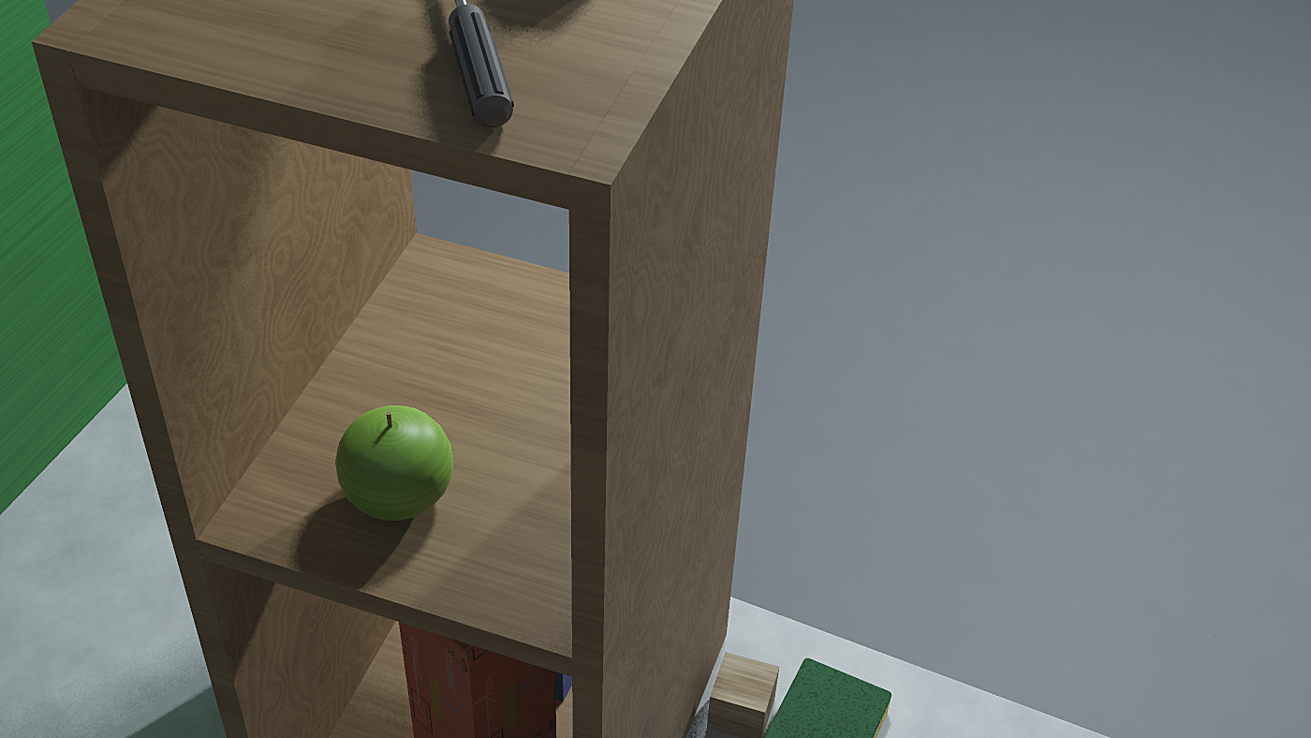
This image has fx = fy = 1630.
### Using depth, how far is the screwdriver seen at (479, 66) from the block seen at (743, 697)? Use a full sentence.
Measured point to point, the screwdriver seen at (479, 66) and the block seen at (743, 697) are 65.3 cm apart.

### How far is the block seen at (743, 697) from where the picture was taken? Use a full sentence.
Looking through the camera, the block seen at (743, 697) is about 117.2 cm away.

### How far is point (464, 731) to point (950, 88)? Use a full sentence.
Taking depth into account, point (464, 731) and point (950, 88) are 245.6 cm apart.

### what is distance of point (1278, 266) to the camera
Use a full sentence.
The depth of point (1278, 266) is 289.5 cm.

